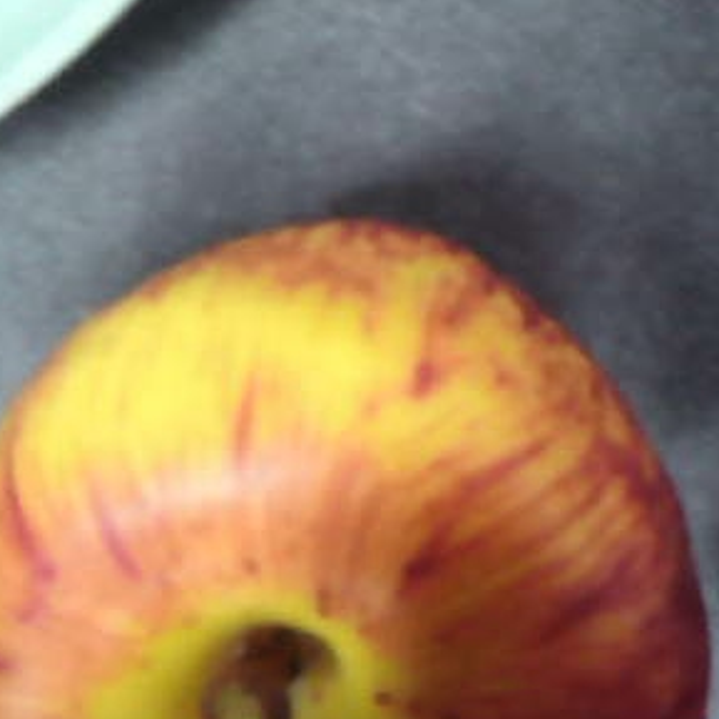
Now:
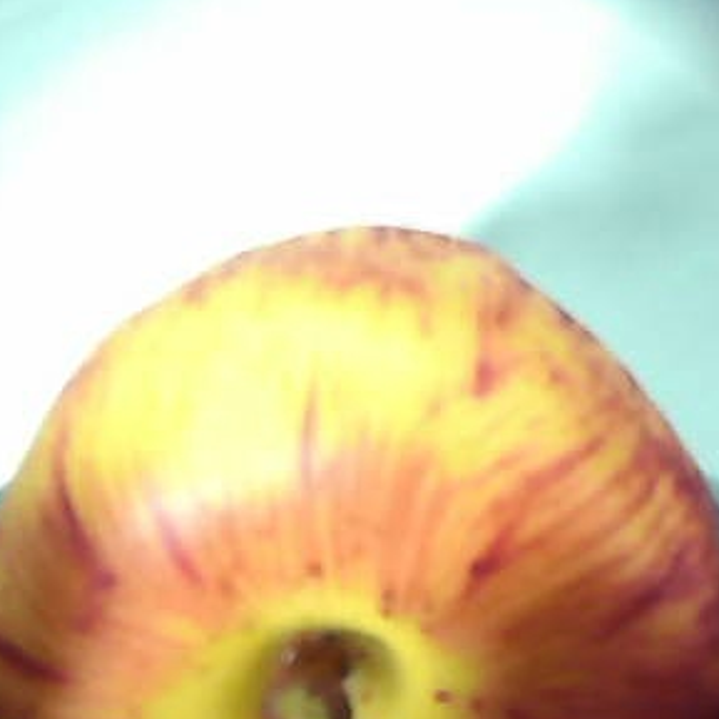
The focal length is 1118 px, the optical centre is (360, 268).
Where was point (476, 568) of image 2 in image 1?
moved
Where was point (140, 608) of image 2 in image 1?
moved
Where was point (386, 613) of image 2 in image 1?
moved
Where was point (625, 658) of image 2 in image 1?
moved
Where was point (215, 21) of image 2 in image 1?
out of view
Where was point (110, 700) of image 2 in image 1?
moved
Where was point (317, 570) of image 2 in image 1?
moved
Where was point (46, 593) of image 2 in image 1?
moved
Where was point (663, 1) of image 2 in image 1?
out of view
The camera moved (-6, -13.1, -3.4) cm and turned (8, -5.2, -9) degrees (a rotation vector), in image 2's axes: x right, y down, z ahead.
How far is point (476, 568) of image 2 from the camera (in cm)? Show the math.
In image 1: it moved, so can't triangulate
Depth by eye ≈ 8.0 cm
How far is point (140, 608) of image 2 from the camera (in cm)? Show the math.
In image 1: it moved, so can't triangulate
Depth by eye ≈ 8.0 cm
